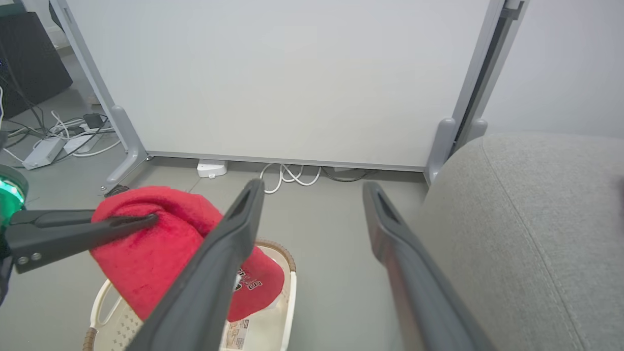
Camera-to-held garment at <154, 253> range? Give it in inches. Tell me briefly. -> Approximately 6.7 inches.
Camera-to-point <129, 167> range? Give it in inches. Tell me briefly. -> Approximately 30.7 inches.
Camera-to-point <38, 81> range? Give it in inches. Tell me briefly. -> Approximately 54.5 inches.
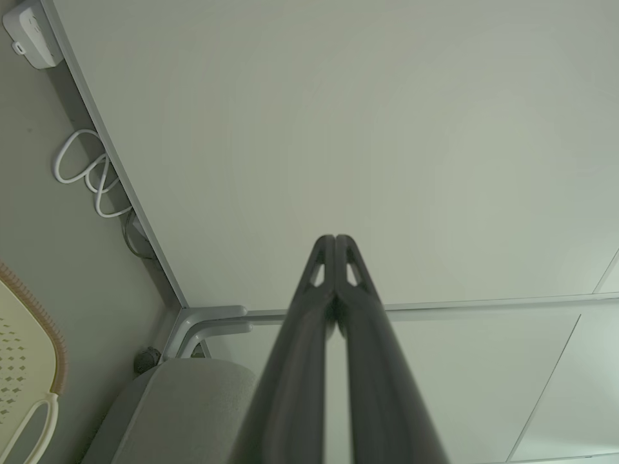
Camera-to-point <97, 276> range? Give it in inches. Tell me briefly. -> Approximately 28.1 inches.
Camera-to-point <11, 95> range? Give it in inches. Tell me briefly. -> Approximately 21.0 inches.
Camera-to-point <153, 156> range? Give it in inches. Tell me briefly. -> Approximately 26.2 inches.
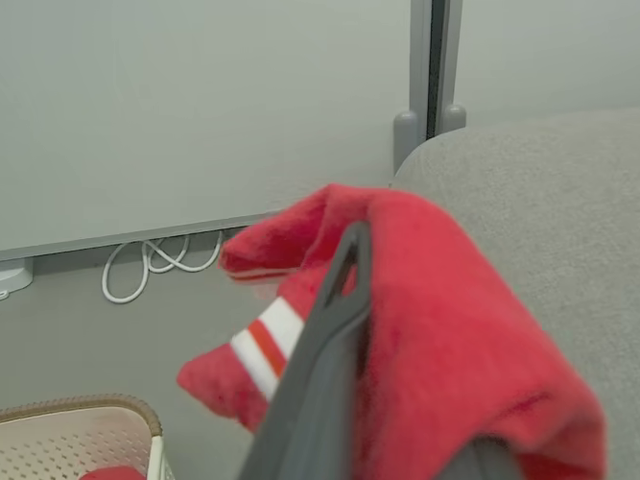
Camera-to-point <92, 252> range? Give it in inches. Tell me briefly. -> Approximately 36.1 inches.
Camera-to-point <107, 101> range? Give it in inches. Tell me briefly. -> Approximately 26.2 inches.
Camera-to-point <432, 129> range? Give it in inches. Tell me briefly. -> Approximately 29.2 inches.
